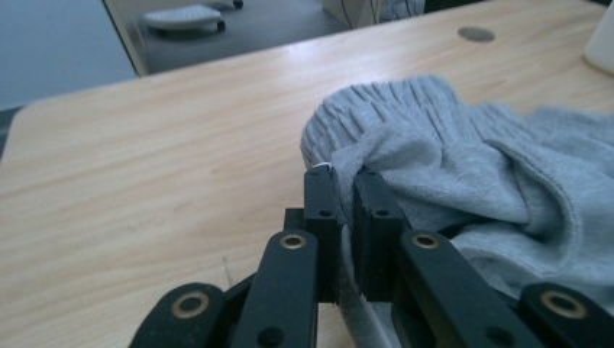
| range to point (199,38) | 174.6 cm |
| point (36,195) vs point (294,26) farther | point (294,26) |
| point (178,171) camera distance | 25.7 cm |
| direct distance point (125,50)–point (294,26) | 95.8 cm |
